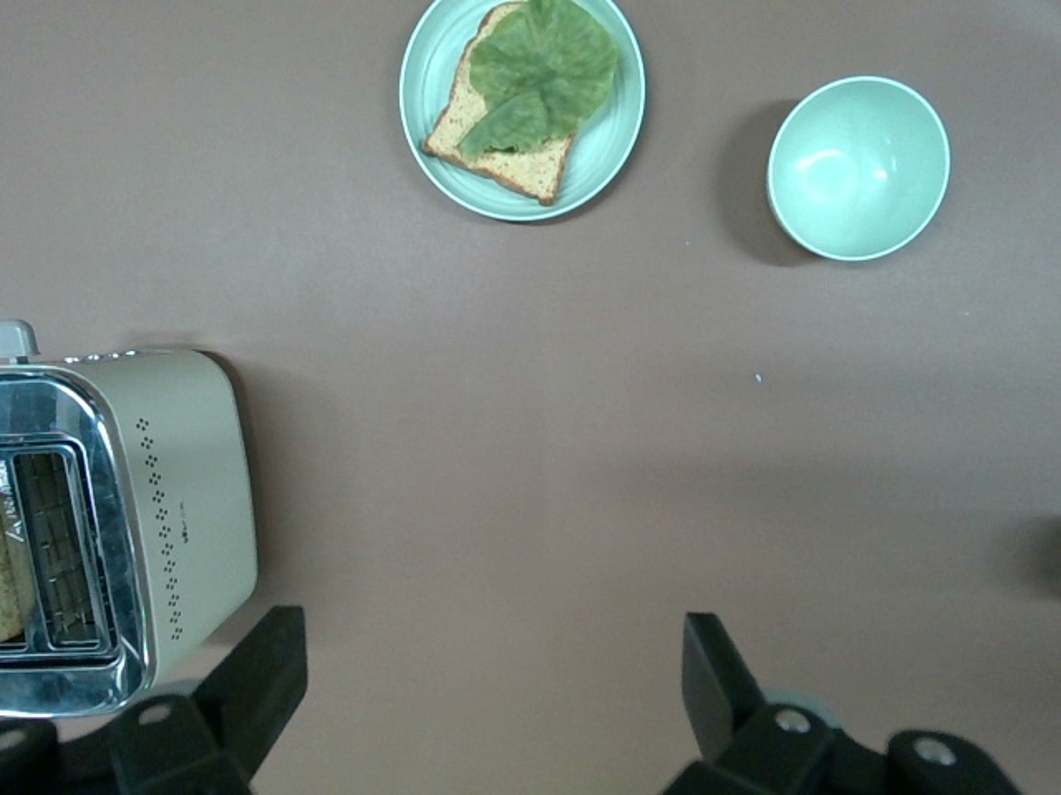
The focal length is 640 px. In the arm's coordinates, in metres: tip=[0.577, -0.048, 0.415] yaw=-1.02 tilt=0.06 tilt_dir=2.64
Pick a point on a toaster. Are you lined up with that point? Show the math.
Toaster: pixel (126, 512)
Where the gripper would land: (548, 419)
Offset right in the picture ≈ -0.278 m
Offset up in the picture ≈ -0.036 m
Picture right, in the arm's axes = (cos(yaw), sin(yaw)) = (cos(-1.02), sin(-1.02)) = (0.523, -0.852)
Picture up, in the arm's axes = (-sin(yaw), cos(yaw)) = (0.852, 0.523)
Move = offset right · picture right + offset up · picture up = -0.278 · (0.523, -0.852) + (-0.036) · (0.852, 0.523) = (-0.176, 0.218) m
Goal = tip + move = (0.577, -0.048) + (-0.176, 0.218) = (0.401, 0.170) m
Distance to move = √((-0.176)² + 0.218²) = 0.280 m
Lined up (within 0.02 m)? 0.280 ≥ 0.02, so no
